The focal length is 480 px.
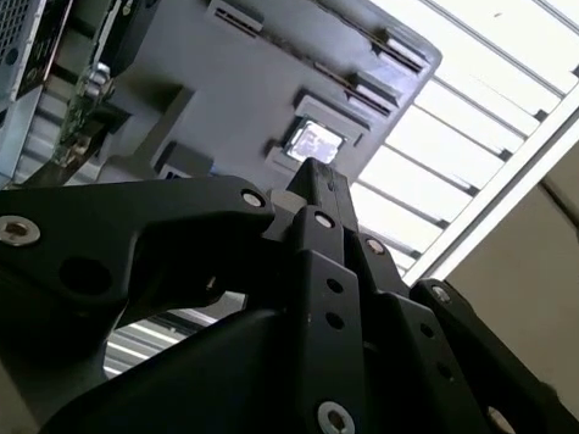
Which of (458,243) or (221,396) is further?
(458,243)

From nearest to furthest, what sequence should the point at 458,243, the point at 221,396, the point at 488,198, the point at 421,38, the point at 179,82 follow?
the point at 221,396
the point at 421,38
the point at 179,82
the point at 488,198
the point at 458,243

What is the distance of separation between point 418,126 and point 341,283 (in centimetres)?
30.2

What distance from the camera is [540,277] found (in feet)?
4.876

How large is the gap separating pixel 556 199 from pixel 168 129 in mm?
545

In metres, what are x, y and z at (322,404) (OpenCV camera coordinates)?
(0.004, 0.025, 0.065)

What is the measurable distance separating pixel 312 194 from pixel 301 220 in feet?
0.086

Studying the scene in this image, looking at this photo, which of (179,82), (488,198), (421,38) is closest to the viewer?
(421,38)

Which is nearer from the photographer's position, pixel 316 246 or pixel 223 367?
pixel 223 367

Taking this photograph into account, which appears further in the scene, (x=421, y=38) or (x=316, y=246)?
(x=421, y=38)

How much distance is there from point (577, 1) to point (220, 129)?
0.879 ft

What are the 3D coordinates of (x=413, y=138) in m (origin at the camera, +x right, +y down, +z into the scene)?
(0.098, -0.062, 0.376)

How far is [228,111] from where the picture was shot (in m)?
0.360

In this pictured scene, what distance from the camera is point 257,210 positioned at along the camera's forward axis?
10.9 cm

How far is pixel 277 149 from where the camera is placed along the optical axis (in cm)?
36.7

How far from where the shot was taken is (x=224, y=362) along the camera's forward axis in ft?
0.241

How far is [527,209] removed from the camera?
4.422 feet

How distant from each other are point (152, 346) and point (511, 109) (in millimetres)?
408

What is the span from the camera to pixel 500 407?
0.304 ft

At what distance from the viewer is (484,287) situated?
59.56 inches

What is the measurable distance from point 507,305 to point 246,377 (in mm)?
1667

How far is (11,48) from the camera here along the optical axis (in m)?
0.272

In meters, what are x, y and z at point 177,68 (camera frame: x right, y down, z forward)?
(-0.080, -0.106, 0.343)
